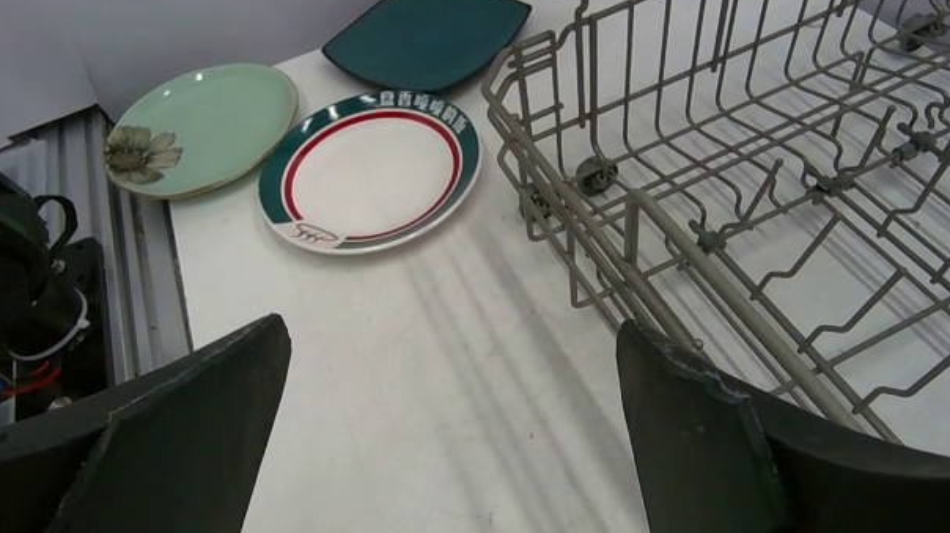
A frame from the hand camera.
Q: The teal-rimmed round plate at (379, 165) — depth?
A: 562 mm
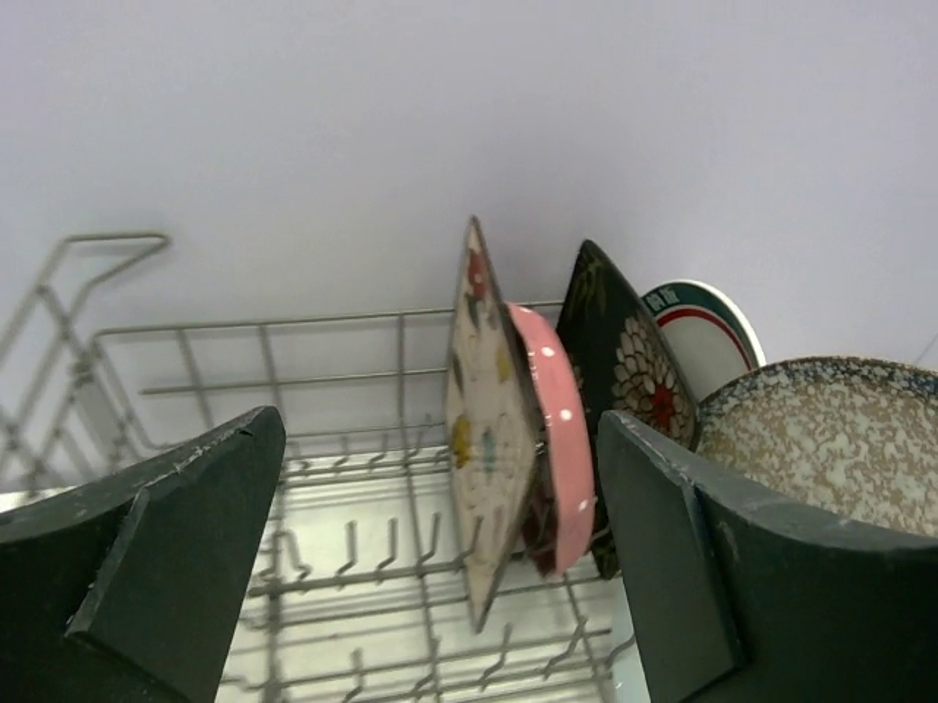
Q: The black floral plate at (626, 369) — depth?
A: 416 mm
